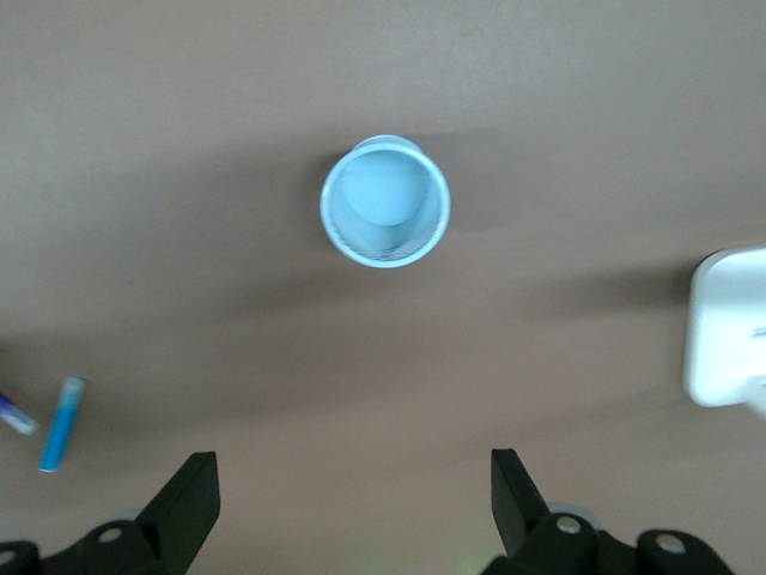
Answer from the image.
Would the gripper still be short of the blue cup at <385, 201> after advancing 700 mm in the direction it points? no
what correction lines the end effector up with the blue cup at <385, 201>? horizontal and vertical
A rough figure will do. right 14 mm; up 108 mm
